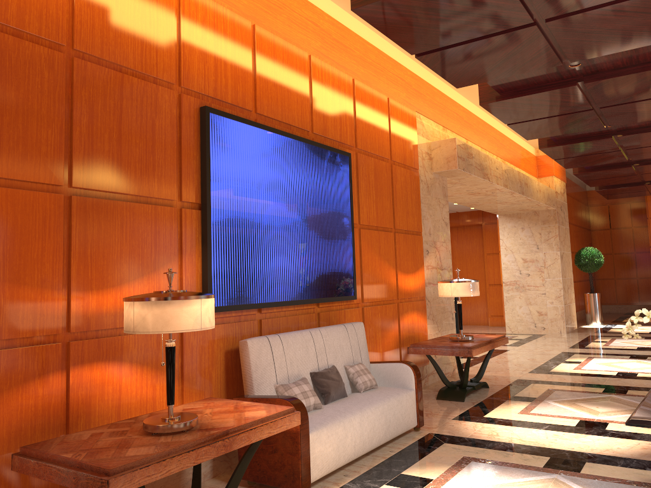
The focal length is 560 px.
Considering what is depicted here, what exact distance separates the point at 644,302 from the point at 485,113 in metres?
11.2

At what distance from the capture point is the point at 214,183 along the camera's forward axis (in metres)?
3.99

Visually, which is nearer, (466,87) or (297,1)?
(297,1)

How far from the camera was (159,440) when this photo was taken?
2.63 meters

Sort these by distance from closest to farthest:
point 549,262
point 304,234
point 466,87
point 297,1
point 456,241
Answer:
point 304,234
point 297,1
point 466,87
point 549,262
point 456,241

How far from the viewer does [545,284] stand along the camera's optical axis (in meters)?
12.6

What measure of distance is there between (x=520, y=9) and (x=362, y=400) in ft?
10.5

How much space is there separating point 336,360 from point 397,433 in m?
0.74

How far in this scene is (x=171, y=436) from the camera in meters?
2.70

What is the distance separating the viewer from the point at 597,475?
3.66 meters

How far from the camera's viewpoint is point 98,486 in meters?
2.22

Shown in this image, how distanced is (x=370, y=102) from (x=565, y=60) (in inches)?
78.4

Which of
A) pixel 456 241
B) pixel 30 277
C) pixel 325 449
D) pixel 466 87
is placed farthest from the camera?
pixel 456 241

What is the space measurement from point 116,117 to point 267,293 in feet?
5.68

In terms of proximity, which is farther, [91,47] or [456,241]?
[456,241]

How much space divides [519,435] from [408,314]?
2.12m

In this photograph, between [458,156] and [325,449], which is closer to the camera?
[325,449]

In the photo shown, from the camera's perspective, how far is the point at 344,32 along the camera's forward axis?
5.92 m

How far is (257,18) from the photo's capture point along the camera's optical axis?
4695 mm

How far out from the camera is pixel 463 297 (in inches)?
603

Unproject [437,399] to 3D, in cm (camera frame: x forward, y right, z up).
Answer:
(609, 121, -193)

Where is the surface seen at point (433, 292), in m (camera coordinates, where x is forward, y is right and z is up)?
(7.33, 1.41, -0.93)

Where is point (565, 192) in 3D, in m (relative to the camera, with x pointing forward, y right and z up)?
(13.63, 5.81, 0.69)
